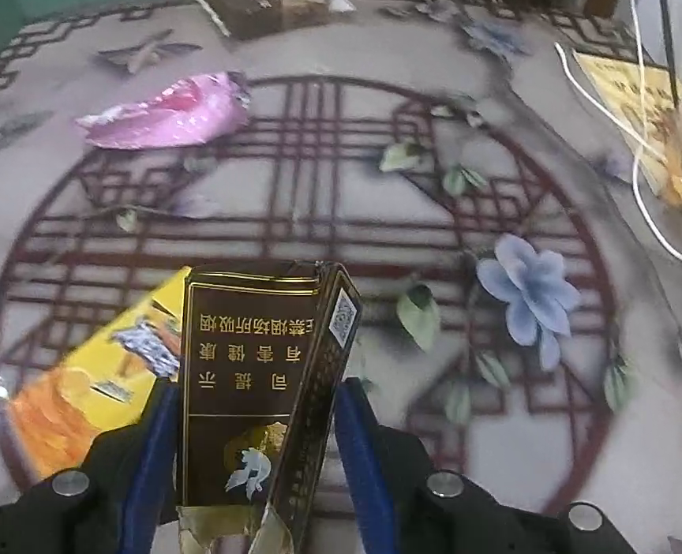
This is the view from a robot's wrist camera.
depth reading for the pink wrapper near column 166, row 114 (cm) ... 36
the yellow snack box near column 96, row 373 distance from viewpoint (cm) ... 22
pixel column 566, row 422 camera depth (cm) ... 25
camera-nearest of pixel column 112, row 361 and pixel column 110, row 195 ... pixel column 112, row 361
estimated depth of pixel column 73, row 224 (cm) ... 33
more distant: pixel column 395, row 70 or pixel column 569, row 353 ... pixel column 395, row 70
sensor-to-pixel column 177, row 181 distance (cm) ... 35
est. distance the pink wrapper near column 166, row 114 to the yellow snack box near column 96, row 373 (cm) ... 23
